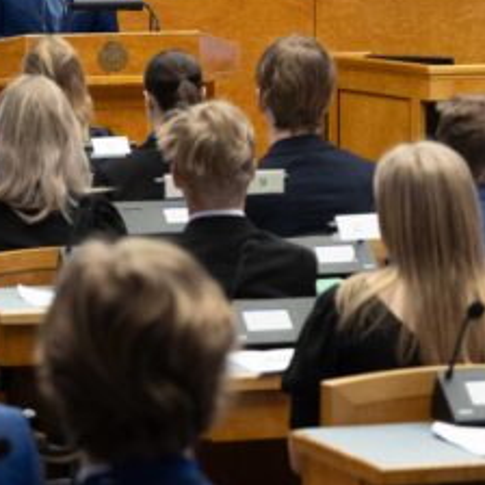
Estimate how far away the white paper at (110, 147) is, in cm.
694.9
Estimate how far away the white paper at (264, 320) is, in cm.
493.0
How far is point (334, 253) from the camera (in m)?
5.672
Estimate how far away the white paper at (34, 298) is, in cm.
554.7
